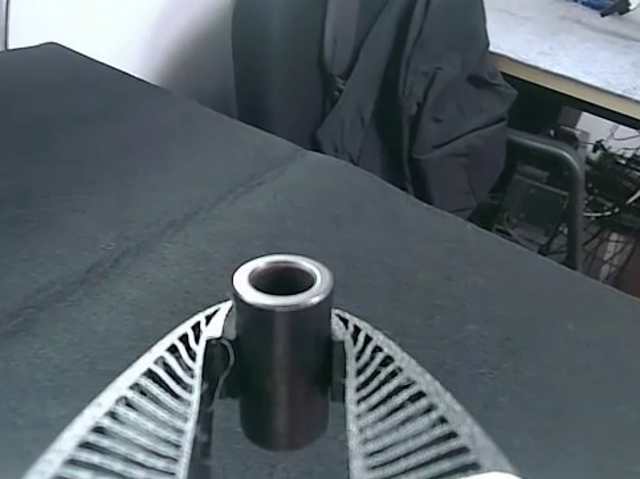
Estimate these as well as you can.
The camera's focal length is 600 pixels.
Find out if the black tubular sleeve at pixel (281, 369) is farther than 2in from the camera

Yep

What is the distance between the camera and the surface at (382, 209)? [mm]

467mm

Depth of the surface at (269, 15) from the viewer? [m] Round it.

0.67m

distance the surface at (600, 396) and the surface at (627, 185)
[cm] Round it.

145cm

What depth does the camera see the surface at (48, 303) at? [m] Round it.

0.33m

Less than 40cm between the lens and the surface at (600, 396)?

Yep

